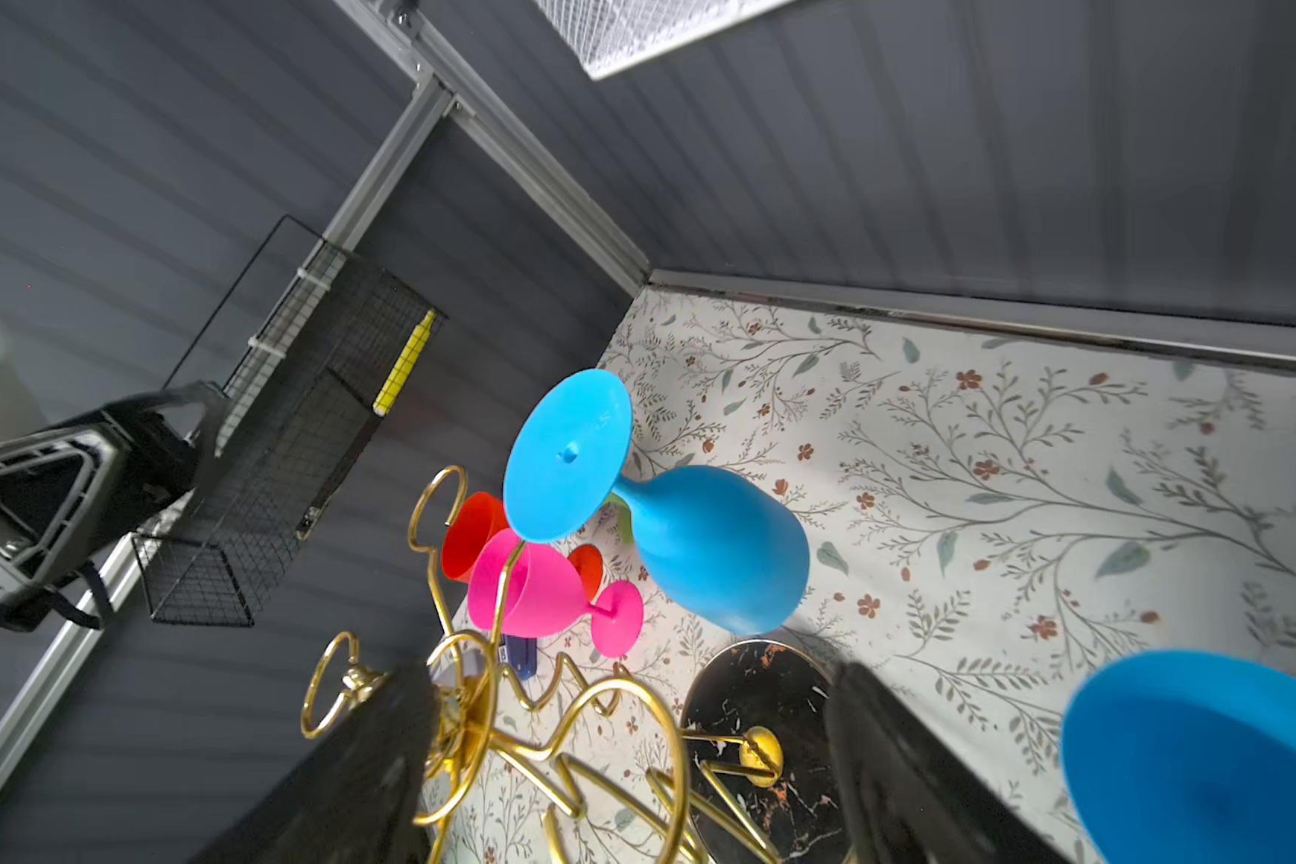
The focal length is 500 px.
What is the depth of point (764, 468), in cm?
51.2
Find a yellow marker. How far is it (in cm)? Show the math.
Position in the image: (418, 340)
Edge pixels: (377, 414), (433, 311)
Size in the image = √((433 − 377)² + (414 − 311)²) = 117 px
Real size ≈ 12.0 cm
Depth = focal length × real size ÷ size in the image = 500 × 12.0 ÷ 117 = 51.3 cm
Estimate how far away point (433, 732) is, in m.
0.087
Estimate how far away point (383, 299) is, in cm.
63.4
